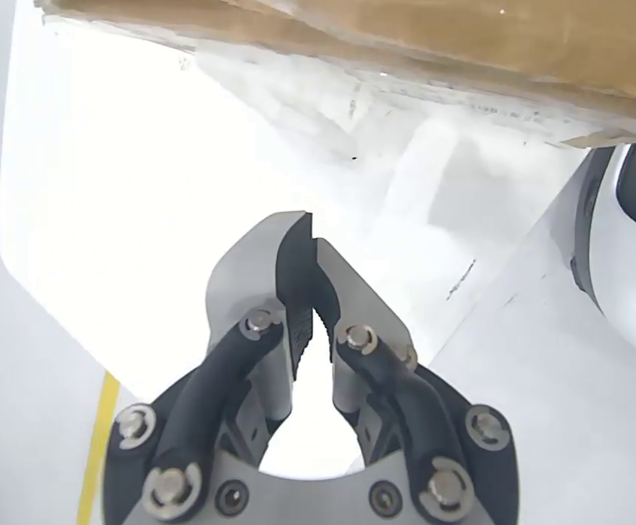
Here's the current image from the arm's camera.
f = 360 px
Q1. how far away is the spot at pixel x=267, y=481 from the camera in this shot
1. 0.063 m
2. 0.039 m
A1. 1

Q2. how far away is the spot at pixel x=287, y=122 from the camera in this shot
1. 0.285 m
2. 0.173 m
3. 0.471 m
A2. 1

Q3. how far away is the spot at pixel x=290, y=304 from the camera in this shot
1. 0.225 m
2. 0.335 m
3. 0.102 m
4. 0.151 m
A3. 3

